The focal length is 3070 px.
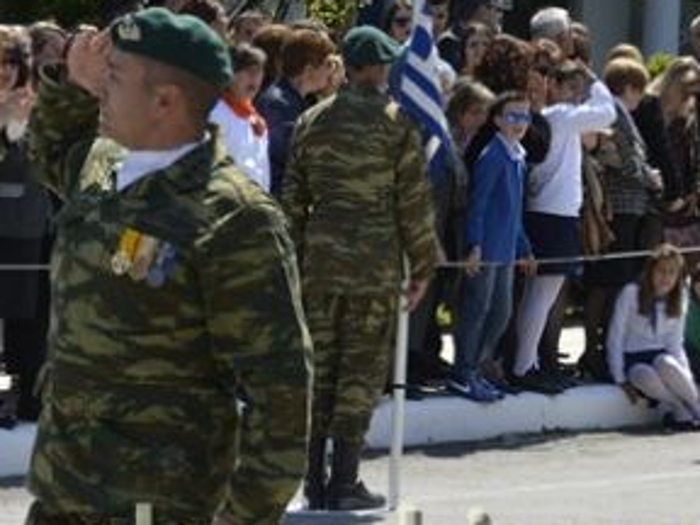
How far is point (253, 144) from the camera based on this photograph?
13683mm

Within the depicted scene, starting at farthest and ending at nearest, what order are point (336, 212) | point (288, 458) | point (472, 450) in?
point (472, 450), point (336, 212), point (288, 458)

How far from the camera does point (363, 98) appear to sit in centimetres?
1332

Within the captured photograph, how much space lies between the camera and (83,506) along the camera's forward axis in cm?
661

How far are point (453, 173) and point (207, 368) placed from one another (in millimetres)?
10001

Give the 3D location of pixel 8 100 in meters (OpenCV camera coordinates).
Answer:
(-1.65, -0.78, 14.81)

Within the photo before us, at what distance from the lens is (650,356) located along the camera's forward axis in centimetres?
1791

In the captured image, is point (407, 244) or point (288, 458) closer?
point (288, 458)

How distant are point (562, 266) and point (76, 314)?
11.0 metres

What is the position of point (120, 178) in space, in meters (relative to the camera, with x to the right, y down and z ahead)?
(-0.51, -0.19, 6.80)

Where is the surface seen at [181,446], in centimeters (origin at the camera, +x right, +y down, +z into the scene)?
(-37, 40, 666)

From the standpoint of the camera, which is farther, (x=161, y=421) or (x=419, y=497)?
(x=419, y=497)

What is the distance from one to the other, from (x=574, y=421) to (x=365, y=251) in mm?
4721

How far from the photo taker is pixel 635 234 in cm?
1844

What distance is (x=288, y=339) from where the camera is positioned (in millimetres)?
6629

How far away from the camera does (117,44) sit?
6.78 meters

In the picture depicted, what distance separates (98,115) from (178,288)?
1.13 m

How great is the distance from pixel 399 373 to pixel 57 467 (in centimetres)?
761

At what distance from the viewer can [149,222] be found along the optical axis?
21.9ft

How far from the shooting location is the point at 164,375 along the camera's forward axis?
666 centimetres

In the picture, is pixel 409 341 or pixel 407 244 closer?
pixel 407 244

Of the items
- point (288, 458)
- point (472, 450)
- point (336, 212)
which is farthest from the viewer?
point (472, 450)

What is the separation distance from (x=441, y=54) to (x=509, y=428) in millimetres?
2455
